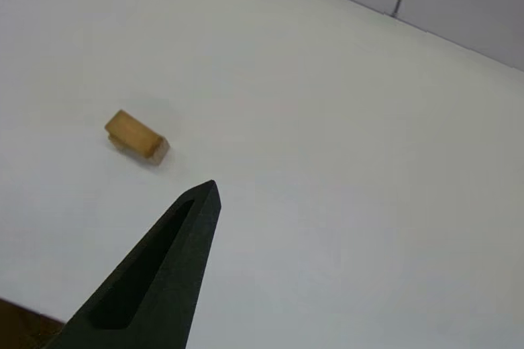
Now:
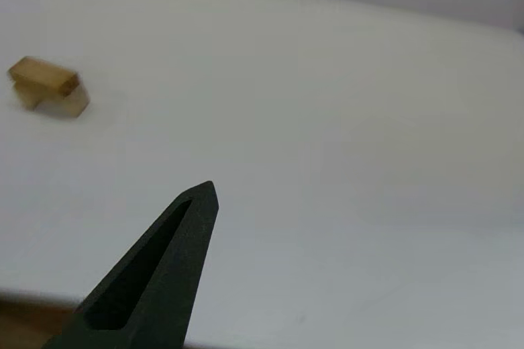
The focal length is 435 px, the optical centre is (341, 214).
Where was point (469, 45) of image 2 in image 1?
out of view
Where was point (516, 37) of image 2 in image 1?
out of view
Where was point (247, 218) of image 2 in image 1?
[281, 303]
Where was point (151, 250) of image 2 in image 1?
on the gripper
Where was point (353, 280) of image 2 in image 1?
out of view
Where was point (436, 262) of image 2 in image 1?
out of view
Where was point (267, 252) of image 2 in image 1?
[290, 340]
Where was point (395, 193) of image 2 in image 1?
[408, 299]
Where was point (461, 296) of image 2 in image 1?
out of view
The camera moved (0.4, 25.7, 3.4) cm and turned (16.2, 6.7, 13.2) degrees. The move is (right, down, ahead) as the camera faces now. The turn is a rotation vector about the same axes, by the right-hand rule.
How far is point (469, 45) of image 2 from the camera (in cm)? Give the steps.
Same point in image 1: out of view, so can't triangulate
Depth ≈ 67.2 cm
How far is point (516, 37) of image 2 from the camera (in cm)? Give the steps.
Same point in image 1: out of view, so can't triangulate
Depth ≈ 70.6 cm
